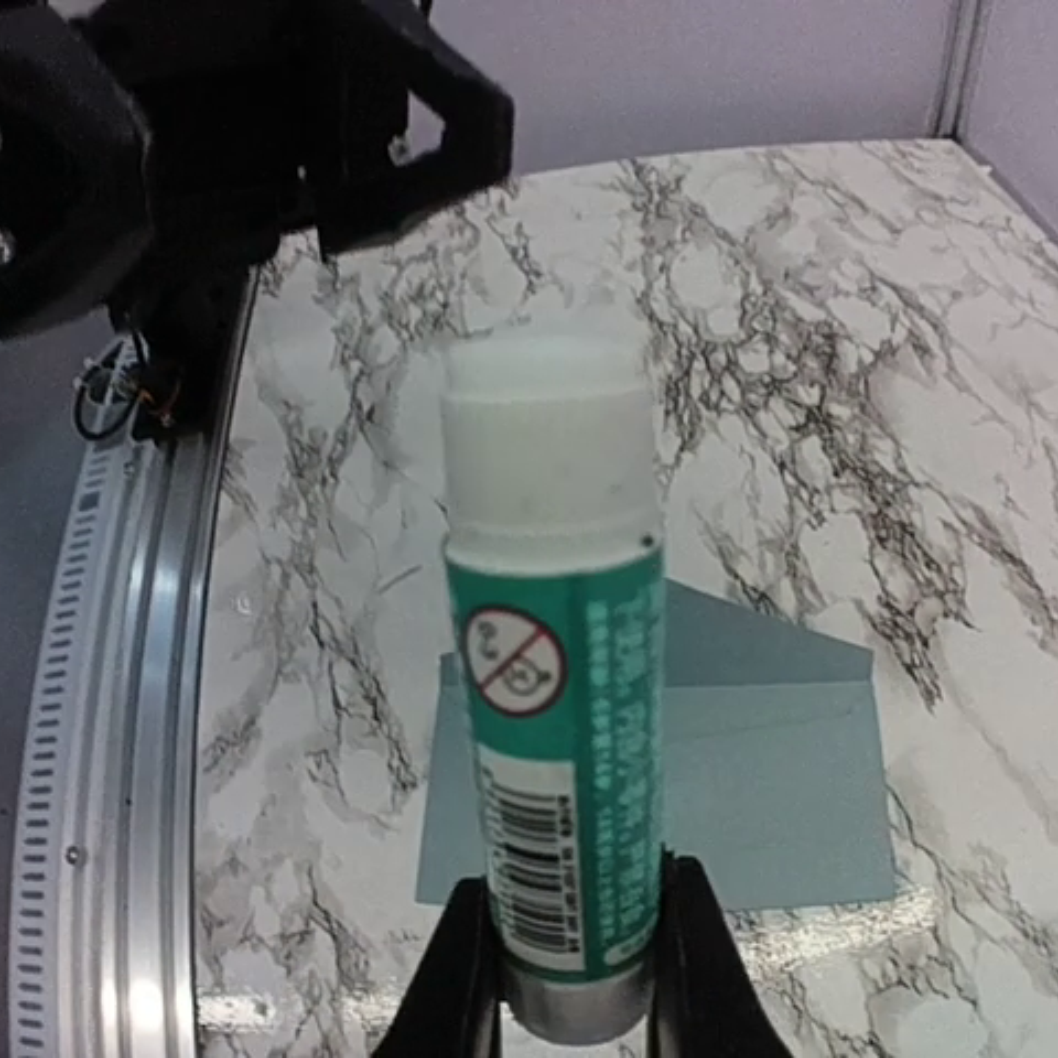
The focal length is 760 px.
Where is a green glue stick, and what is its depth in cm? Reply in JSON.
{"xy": [547, 413], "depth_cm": 5.5}
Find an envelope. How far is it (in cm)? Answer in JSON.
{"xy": [772, 748], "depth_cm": 34.4}
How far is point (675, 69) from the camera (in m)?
0.641
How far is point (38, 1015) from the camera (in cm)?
28.5
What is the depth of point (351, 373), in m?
0.522
